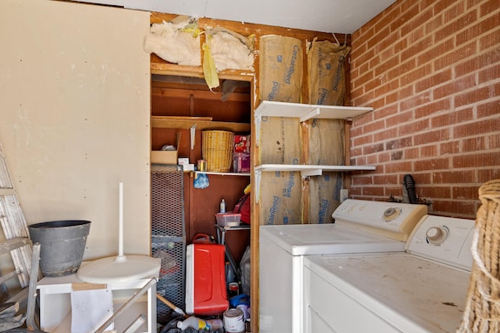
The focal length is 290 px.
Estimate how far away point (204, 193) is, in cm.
275.8
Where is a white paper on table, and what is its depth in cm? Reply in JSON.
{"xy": [91, 310], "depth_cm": 148.2}
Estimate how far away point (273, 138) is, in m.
1.991
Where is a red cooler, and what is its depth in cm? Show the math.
Location: (206, 280)
Edge pixels: (205, 244), (206, 315)
Size in the image = sqrt((206 - 205)**2 + (315 - 244)**2) = 71 px
True size ~ 56.3 cm
Depth = focal length * true size / size in the image = 290 * 56.3 / 71 = 230.0 cm
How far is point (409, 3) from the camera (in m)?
1.590
